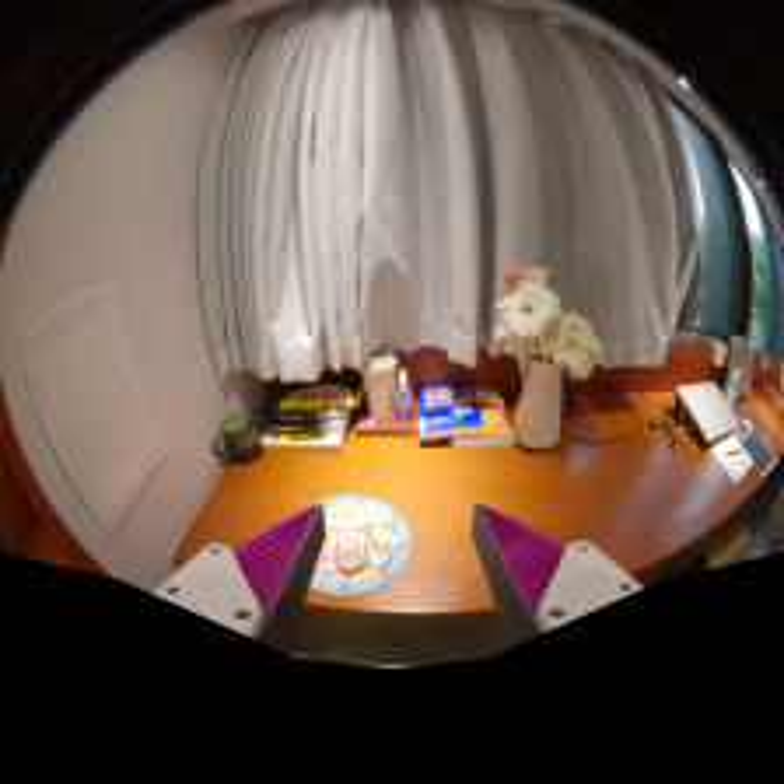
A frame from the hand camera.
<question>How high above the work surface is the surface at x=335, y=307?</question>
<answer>Its height is 12.8 inches.</answer>
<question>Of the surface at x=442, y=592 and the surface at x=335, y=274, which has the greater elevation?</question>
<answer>The surface at x=335, y=274 is higher.</answer>
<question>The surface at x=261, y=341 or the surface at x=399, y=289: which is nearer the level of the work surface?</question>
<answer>The surface at x=261, y=341 is lower.</answer>
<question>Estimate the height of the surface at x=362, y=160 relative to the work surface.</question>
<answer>It's 24.7 inches up.</answer>
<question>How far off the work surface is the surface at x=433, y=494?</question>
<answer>It's 0.0 inches up.</answer>
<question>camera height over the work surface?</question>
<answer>It's 18.1 inches up.</answer>
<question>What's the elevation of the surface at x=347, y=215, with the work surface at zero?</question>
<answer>It's 20.0 inches up.</answer>
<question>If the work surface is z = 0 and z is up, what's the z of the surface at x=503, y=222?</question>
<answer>It's 19.2 inches up.</answer>
